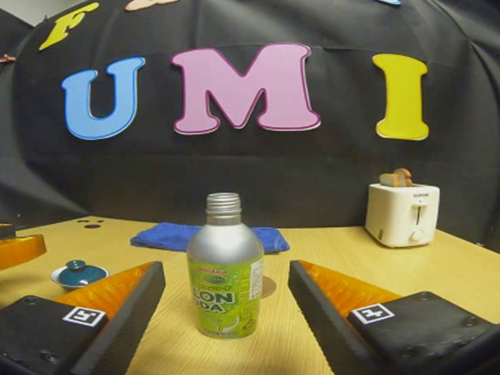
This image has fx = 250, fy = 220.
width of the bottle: 63 millimetres.
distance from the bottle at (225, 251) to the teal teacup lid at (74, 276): 211 millimetres.
